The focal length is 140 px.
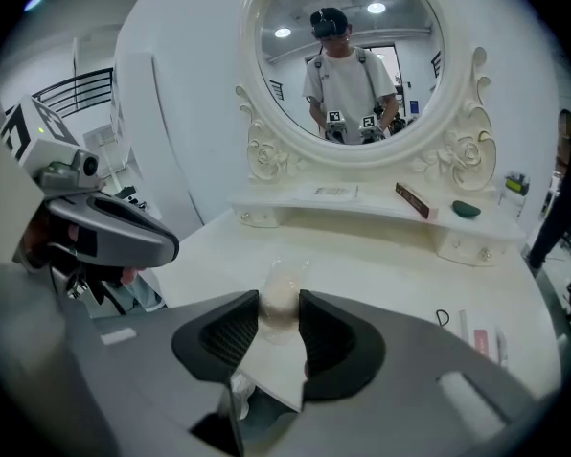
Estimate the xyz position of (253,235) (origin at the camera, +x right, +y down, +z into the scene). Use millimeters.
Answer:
(-90, 19, 397)

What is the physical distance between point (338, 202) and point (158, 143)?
3.590ft

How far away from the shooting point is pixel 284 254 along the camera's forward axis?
31.3cm

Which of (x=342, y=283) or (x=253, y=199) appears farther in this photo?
(x=253, y=199)

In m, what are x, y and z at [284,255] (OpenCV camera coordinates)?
(-0.003, 0.059, 0.311)

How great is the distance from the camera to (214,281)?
27.9cm

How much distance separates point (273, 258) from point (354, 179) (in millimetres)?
266

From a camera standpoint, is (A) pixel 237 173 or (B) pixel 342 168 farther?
(A) pixel 237 173

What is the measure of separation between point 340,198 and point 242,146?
1.320 ft

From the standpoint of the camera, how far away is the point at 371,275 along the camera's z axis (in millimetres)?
225

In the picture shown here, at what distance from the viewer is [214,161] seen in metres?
0.591

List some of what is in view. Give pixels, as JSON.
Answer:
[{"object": "small clear packet", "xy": [283, 281]}]

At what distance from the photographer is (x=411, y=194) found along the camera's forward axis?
0.210 meters

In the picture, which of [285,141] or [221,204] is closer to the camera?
[285,141]

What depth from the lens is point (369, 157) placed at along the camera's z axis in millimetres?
267

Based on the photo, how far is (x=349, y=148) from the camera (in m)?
0.282

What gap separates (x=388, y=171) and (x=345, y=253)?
20.6 centimetres

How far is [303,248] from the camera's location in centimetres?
31.8
